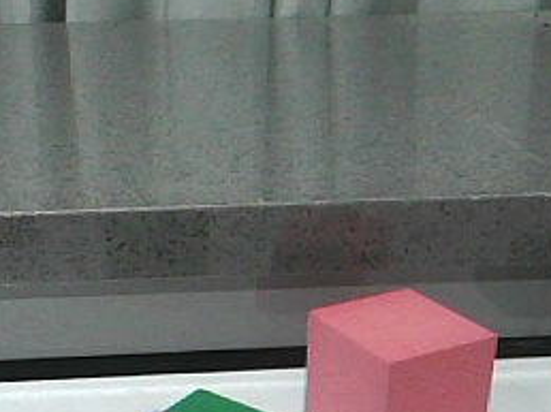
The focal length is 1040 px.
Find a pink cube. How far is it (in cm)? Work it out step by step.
Pixel: (398, 376)
Edge pixels: (309, 379), (490, 384)
Size in the image = sqrt((490 - 309)**2 + (384 - 379)**2) = 181 px
Actual size ~ 8.1 cm
Depth = focal length * actual size / size in the image = 1040 * 8.1 / 181 = 46.5 cm
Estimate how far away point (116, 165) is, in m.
0.60
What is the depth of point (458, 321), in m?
0.48
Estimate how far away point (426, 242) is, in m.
0.54
